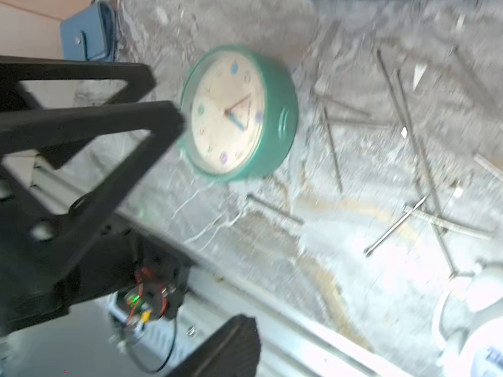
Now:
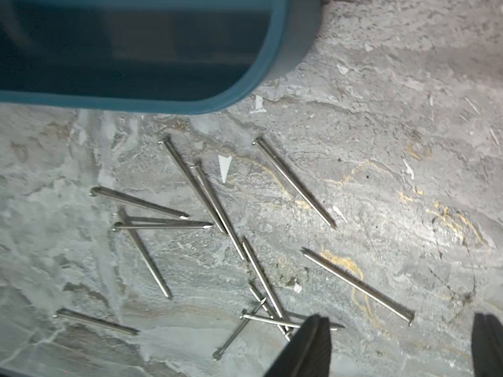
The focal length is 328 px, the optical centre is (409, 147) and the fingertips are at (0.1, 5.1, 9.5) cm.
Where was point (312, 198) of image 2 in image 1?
[492, 103]
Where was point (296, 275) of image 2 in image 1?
[460, 177]
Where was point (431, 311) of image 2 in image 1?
out of view
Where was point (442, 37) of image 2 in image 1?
out of view
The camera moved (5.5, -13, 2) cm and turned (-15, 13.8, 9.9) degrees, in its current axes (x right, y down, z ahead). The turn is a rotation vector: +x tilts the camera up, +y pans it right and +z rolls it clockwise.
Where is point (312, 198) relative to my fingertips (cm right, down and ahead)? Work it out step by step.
Same point in image 1: (492, 103)
Lens distortion: small
With the camera's turn undone = (492, 103) rotated by (15, -13.8, -9.9) degrees = (398, 5)
Parallax in y = 5 − 198 = -193 px
Pixels from centre = 5 − 147 = -142 px
Depth = (focal length × move down − pixels from centre × move ahead) / parallax = (328 × (-13) − (-142) × 2) / (-193) = (-4264 − (-284)) / (-193) = -3980 / (-193) = 20.6 cm
Right of the camera ≈ -6.0 cm
Down from the camera ≈ 3.0 cm
Offset = (right, down, depth) − fingertips = (-6.0, 3.0, 20.6) − (0.1, 5.1, 9.5) = (-6.1, -2.1, 11.1) cm
Would closing now pinch that exact spot? no
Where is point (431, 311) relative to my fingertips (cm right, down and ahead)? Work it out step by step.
Same point in image 1: out of view, so can't triangulate
Estimated depth ≈ 22.0 cm
Right of the camera ≈ 1.5 cm
Down from the camera ≈ 10.3 cm
Offset = (right, down, depth) − fingertips = (1.5, 10.3, 22.0) − (0.1, 5.1, 9.5) = (1.4, 5.2, 12.5) cm
Would closing now pinch that exact spot? no
